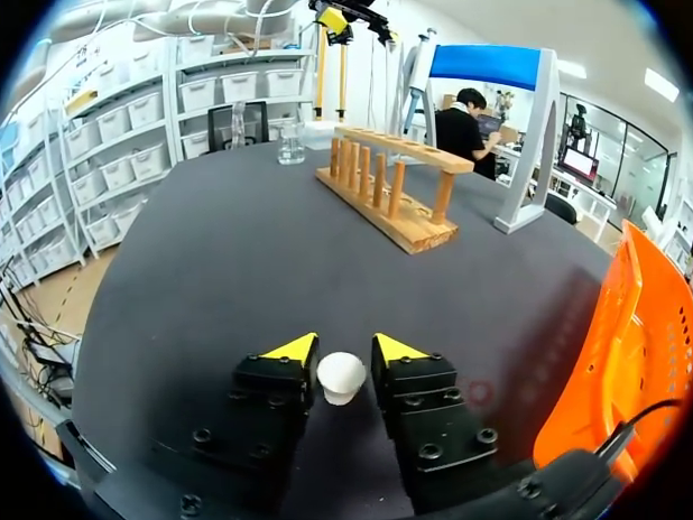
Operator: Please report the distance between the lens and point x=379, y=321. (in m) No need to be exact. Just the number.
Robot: 0.15
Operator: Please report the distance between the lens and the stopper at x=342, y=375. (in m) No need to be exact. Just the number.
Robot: 0.09
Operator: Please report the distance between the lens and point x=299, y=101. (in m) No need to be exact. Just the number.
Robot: 1.58
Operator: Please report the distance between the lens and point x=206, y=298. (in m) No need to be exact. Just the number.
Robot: 0.16
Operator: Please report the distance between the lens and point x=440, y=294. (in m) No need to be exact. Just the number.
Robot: 0.17
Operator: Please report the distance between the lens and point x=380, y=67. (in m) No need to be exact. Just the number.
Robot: 2.04
